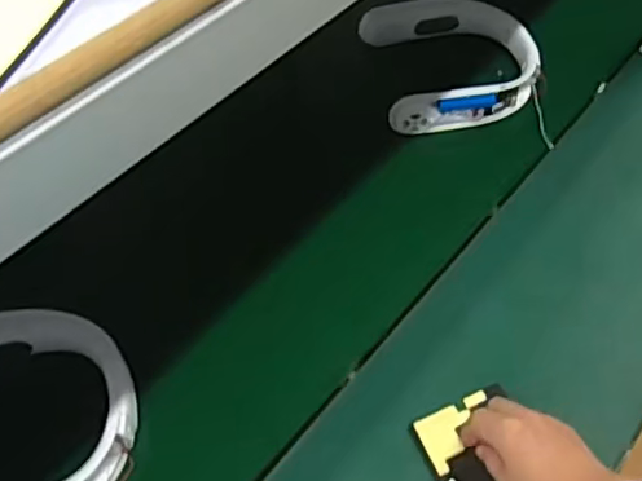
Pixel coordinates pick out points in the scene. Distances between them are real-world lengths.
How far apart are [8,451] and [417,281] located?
0.467 meters

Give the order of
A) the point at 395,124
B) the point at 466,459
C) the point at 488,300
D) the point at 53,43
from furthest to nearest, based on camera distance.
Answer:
the point at 395,124, the point at 488,300, the point at 466,459, the point at 53,43

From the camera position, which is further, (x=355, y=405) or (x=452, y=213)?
(x=452, y=213)

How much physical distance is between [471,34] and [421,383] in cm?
48.9

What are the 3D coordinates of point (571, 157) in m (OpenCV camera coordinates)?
(0.288, -0.096, 0.813)

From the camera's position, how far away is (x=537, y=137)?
0.841m

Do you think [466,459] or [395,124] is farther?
[395,124]

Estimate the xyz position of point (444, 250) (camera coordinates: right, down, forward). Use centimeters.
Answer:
(12.9, 1.0, 75.1)

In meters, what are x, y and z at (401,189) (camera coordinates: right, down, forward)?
(0.091, -0.056, 0.798)

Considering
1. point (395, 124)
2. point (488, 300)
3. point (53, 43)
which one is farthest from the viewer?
point (395, 124)

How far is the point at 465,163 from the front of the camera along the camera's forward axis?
82.1cm

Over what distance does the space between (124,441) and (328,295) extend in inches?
8.97

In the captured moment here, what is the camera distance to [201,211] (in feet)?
2.791

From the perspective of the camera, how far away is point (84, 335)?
68.3cm

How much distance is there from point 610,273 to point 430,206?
19.9 centimetres

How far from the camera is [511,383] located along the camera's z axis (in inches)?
25.97

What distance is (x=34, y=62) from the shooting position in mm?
256

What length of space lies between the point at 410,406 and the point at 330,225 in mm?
220

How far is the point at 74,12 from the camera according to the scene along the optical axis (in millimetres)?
269

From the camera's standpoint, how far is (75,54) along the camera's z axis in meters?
0.261

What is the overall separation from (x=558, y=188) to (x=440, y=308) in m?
0.208

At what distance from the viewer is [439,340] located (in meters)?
0.683

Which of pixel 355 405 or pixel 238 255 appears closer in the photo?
pixel 355 405
